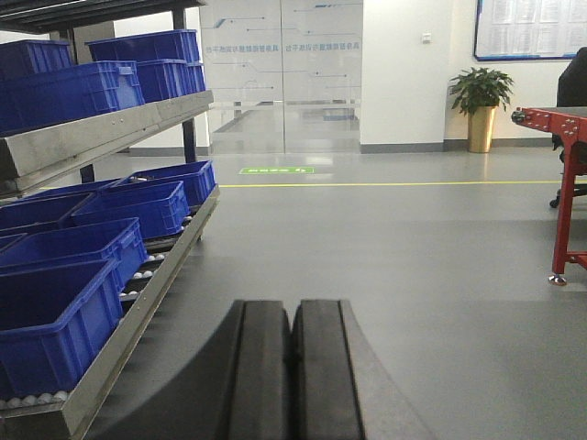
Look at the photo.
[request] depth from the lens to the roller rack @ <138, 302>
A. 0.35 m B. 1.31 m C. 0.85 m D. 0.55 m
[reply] B. 1.31 m
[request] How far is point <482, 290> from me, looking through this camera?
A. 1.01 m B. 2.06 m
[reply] B. 2.06 m
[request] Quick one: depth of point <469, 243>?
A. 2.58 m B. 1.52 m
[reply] A. 2.58 m
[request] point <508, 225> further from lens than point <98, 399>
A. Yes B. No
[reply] A. Yes
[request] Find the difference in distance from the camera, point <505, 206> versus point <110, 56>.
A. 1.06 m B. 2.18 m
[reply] A. 1.06 m
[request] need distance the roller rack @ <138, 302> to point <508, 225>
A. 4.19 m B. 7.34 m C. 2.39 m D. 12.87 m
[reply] C. 2.39 m
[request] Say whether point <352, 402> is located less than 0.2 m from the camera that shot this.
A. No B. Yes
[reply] B. Yes
